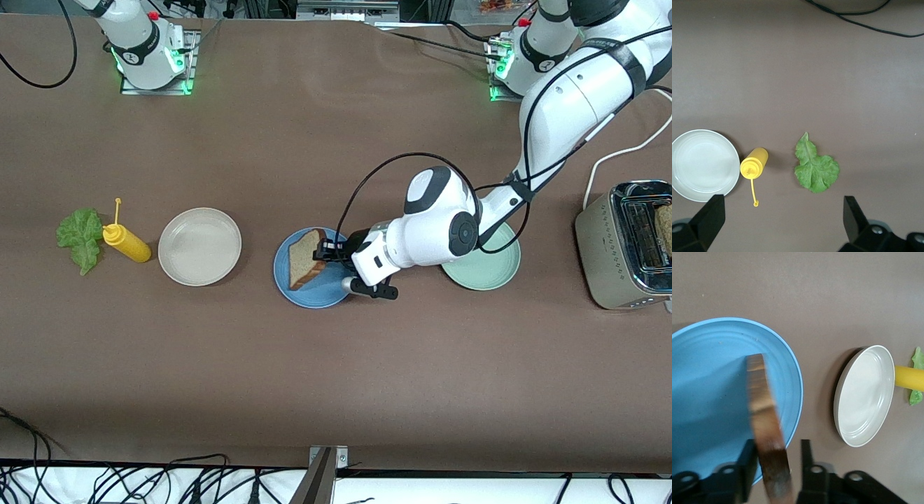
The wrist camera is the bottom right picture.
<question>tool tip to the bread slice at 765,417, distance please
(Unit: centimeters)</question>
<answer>3.0 cm</answer>
